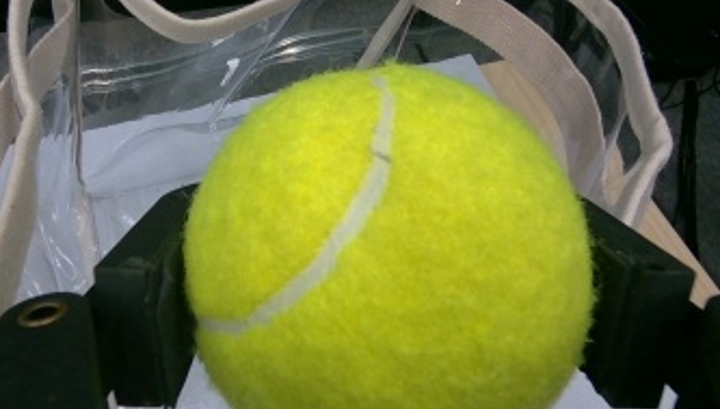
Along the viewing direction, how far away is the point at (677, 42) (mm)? 1331 mm
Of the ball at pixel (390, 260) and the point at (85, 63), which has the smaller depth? the ball at pixel (390, 260)
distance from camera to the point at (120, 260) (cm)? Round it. 7 cm
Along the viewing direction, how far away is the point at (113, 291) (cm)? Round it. 7 cm
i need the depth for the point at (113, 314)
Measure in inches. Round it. 3 in
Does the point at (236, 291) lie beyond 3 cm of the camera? yes
